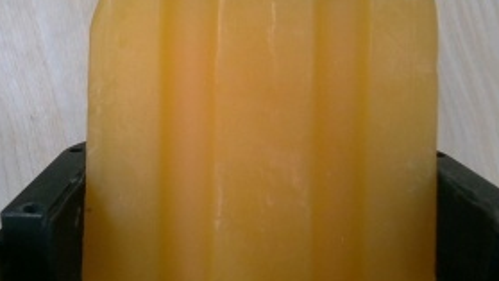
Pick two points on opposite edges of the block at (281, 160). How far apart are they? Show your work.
True size ≈ 6.7 cm
Edge pixels: (86, 158), (434, 162)
Size in pixels = √((434 − 86)² + (162 − 158)²) = 348 px
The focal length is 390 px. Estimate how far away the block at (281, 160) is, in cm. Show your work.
Distance = focal length × true size ÷ size in pixels = 390 × 6.7 ÷ 348 = 7.5 cm
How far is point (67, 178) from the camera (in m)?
0.075
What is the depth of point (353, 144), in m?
0.074
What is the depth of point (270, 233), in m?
0.072
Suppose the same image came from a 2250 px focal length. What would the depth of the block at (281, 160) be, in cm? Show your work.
Distance = focal length × true size ÷ size in pixels = 2250 × 6.7 ÷ 348 = 43.3 cm
